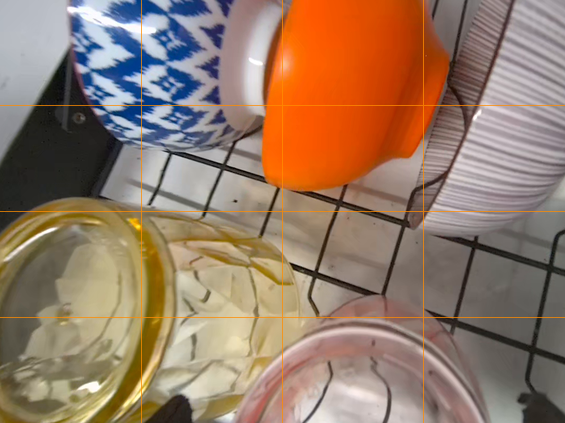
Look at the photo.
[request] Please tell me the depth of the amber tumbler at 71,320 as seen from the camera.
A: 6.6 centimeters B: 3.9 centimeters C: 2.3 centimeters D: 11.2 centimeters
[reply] D
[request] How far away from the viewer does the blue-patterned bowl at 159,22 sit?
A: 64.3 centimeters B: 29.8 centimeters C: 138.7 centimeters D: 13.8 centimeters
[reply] D
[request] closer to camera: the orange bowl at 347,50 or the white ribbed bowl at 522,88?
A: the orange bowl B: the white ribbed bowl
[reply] B
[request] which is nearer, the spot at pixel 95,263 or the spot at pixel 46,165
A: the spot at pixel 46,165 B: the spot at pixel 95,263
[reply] B
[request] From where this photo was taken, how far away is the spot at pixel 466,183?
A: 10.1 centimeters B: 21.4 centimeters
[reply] A
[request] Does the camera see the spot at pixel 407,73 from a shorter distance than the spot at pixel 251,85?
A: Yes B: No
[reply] A
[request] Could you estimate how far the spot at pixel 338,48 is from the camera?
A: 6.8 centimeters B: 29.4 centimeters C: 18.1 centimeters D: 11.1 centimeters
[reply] D
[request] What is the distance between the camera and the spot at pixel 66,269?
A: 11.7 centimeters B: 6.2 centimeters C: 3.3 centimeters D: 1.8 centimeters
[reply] A
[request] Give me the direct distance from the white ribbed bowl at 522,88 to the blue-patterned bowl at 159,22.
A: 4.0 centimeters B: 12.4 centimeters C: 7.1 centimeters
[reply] B
